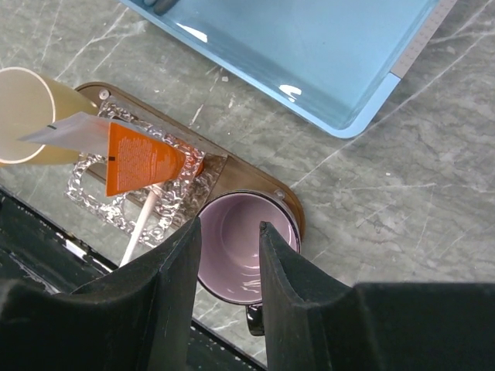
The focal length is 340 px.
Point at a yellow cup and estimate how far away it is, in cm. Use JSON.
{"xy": [22, 100], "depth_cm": 31.1}
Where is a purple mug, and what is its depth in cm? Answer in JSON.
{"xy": [231, 216], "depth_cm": 33.1}
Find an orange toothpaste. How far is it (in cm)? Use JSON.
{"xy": [145, 161], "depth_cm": 23.8}
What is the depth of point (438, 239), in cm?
33.9
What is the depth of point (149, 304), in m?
0.068
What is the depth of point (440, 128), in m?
0.335
